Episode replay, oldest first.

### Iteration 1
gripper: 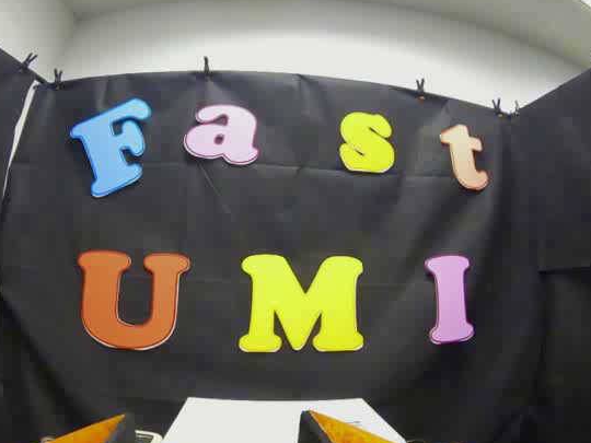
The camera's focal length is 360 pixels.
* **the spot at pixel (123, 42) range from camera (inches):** 62.5
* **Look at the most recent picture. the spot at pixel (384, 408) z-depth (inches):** 34.0

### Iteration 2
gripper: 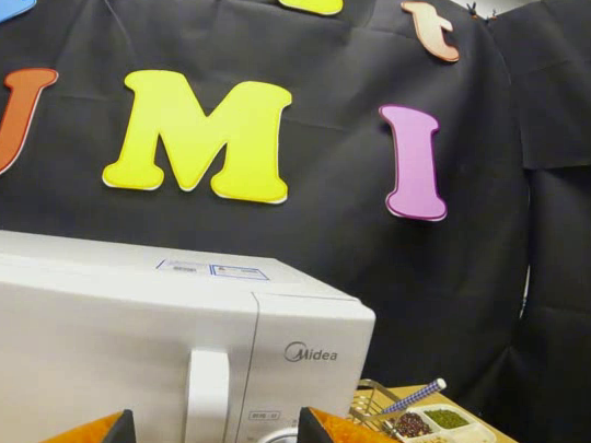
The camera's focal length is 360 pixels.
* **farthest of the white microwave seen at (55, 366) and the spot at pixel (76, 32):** spot at pixel (76, 32)
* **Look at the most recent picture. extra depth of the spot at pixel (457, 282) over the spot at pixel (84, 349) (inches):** 26.6

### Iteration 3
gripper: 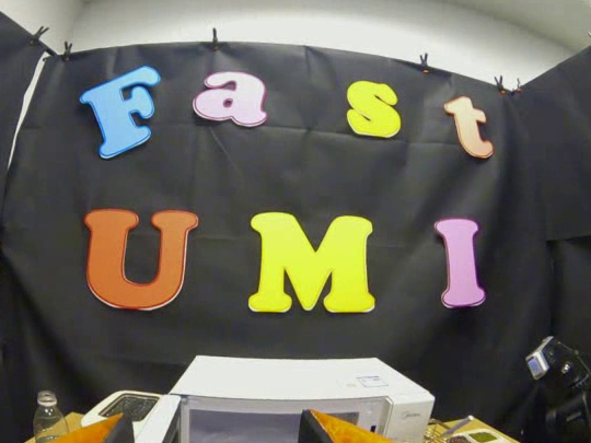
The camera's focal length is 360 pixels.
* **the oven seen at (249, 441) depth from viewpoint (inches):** 22.5

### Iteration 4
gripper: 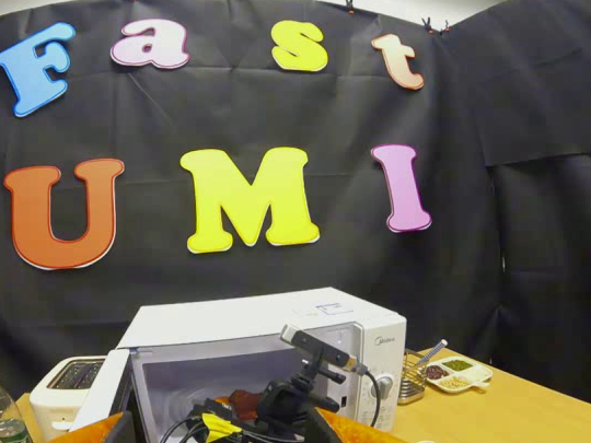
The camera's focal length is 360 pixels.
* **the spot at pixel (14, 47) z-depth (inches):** 26.3
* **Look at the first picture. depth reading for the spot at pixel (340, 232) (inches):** 39.5
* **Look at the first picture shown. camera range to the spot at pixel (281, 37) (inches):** 65.7
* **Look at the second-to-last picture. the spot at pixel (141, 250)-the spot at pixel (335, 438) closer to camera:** spot at pixel (335, 438)
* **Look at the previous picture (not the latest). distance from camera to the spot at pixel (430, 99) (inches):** 46.0
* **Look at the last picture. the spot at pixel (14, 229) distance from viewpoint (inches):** 25.5
